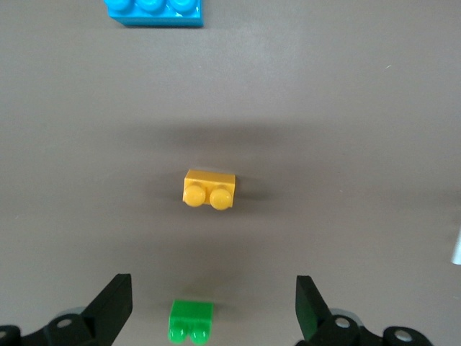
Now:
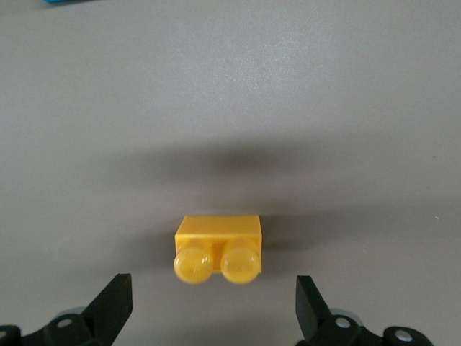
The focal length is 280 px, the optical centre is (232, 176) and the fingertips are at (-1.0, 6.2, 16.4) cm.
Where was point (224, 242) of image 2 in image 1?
[212, 186]
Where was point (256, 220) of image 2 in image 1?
[233, 177]
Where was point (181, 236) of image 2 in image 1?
[187, 179]
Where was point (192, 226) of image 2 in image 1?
[194, 175]
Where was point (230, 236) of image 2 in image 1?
[216, 183]
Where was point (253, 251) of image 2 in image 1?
[229, 193]
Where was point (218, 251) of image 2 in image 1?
[208, 191]
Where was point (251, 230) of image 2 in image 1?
[229, 182]
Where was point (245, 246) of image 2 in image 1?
[225, 189]
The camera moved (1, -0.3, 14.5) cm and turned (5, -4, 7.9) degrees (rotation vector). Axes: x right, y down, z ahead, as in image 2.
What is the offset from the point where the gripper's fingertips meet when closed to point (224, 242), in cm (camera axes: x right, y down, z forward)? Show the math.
Same point in image 1: (212, 186)
Lens distortion: small
With the camera's turn undone = (212, 186) rotated by (-5, 4, -7.9) degrees = (235, 212)
Parallax in y = 212 - 242 = -30 px
Pixels from centre = 212 - 176 = 36 px
Depth = (focal length × move down - pixels from centre × move ahead) / parallax = (280 × (-0.3) - 36 × 14.5) / (-30) = (-84 - 522) / (-30) = -606 / (-30) = 20.2 cm
Right of the camera = (x - centre x) × depth / focal length = (224 - 232) × 20.2 / 280 = -0.6 cm
Down from the camera = (y - centre y) × depth / focal length = (242 - 176) × 20.2 / 280 = 4.8 cm
Offset = (right, down, depth) - fingertips = (-0.6, 4.8, 20.2) - (-1.0, 6.2, 16.4) = (0.4, -1.4, 3.8) cm
Would closing now pinch that exact spot? no
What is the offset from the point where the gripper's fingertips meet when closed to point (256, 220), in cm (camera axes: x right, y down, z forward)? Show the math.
Same point in image 1: (233, 177)
Lens distortion: small
With the camera's turn undone = (233, 177) rotated by (-5, 4, -7.9) degrees = (254, 200)
Parallax in y = 200 - 220 = -20 px
Pixels from centre = 200 - 176 = 24 px
Depth = (focal length × move down - pixels from centre × move ahead) / parallax = (280 × (-0.3) - 24 × 14.5) / (-20) = (-84 - 348) / (-20) = -432 / (-20) = 21.6 cm
Right of the camera = (x - centre x) × depth / focal length = (256 - 232) × 21.6 / 280 = 1.9 cm
Down from the camera = (y - centre y) × depth / focal length = (220 - 176) × 21.6 / 280 = 3.4 cm
Offset = (right, down, depth) - fingertips = (1.9, 3.4, 21.6) - (-1.0, 6.2, 16.4) = (2.9, -2.8, 5.2) cm
Would closing now pinch that exact spot? no
